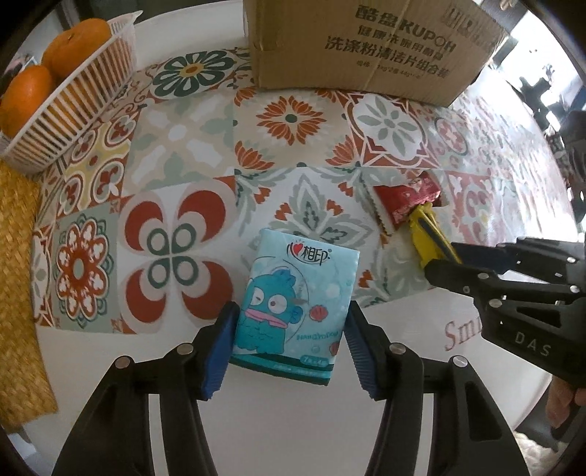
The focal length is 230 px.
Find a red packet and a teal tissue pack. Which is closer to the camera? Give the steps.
Red packet: pixel (397, 200), depth ≈ 13.6 cm
Teal tissue pack: pixel (293, 309), depth ≈ 10.1 cm
Depths: 10.1 < 13.6
Closer to the camera: teal tissue pack
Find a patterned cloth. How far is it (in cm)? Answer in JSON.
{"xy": [153, 212], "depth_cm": 13.3}
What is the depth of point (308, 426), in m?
0.116
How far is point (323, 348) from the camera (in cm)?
9.8
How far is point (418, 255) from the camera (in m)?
0.147
